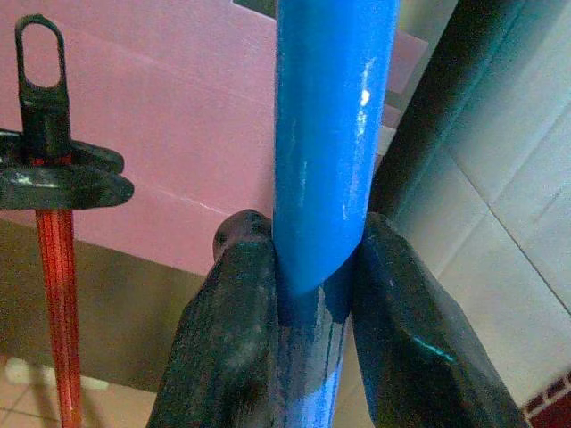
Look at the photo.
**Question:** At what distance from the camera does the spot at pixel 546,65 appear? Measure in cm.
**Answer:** 34.9 cm

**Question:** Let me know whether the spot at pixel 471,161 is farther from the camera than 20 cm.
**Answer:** yes

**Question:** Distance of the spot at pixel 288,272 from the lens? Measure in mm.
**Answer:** 77 mm

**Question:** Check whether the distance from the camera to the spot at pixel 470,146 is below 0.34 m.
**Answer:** no

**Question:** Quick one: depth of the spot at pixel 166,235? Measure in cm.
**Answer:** 51.4 cm

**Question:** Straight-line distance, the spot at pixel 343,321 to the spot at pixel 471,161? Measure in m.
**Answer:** 0.413 m

